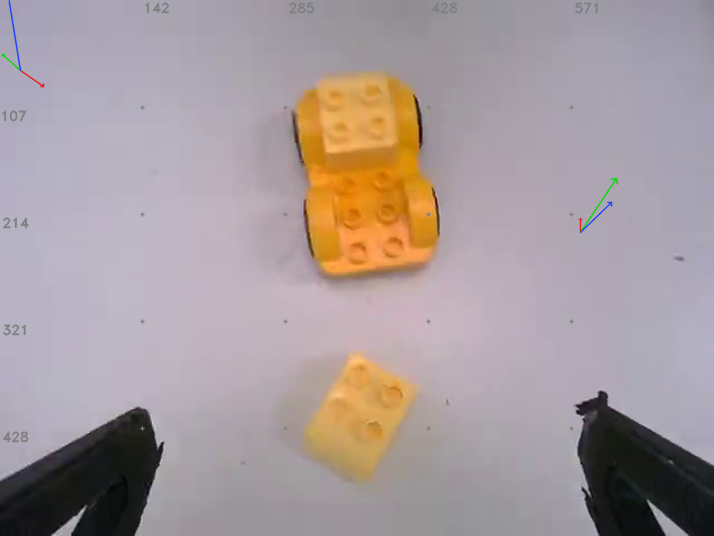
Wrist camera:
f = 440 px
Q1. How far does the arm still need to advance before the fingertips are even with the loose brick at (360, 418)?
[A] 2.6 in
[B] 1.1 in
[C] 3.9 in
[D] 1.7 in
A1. [A] 2.6 in

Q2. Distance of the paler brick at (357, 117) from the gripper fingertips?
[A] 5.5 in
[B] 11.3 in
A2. [A] 5.5 in

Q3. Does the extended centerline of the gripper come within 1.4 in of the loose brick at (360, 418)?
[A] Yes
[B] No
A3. [B] No

